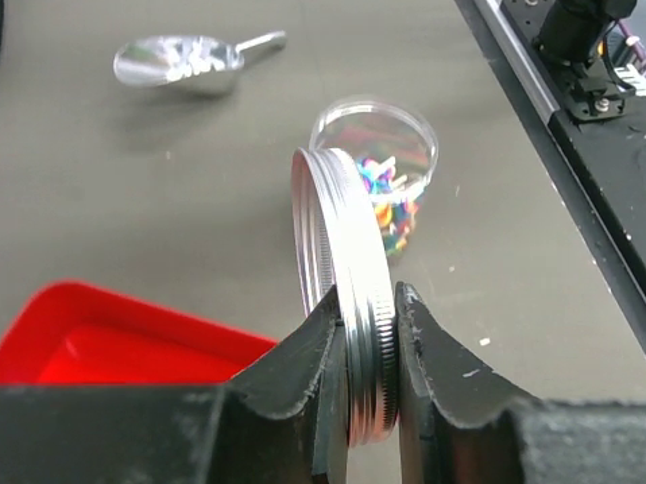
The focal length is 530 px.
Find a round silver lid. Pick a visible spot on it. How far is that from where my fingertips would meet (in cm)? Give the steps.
Where the fingertips would meet: at (373, 298), depth ≈ 14.9 cm
Round silver lid: at (337, 236), depth ≈ 11.7 cm
Forward = object depth - fingertip depth = 11.7 - 14.9 = -3.2 cm
Right of the fingertips ≈ -0.8 cm
Down from the fingertips ≈ -1.8 cm
Total distance = sqrt(forward^2 + right^2 + down^2) = sqrt((-3.2)^2 + (-0.8)^2 + (-1.8)^2) = 3.8 cm
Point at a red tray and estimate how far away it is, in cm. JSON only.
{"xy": [80, 333], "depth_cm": 34.2}
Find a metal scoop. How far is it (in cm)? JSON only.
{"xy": [196, 64], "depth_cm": 44.2}
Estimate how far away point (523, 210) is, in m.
0.45
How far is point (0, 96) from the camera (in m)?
0.45
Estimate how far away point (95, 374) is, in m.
0.33
